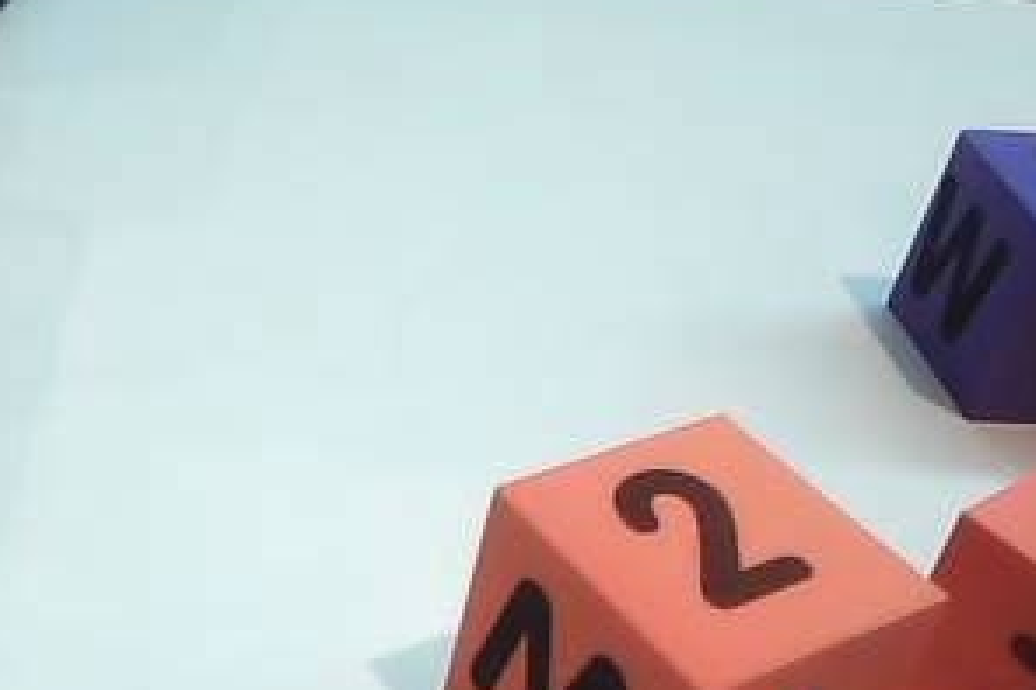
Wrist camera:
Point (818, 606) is 0.051m above the tabletop.
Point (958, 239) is 0.030m above the tabletop.
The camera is 0.207m above the tabletop.
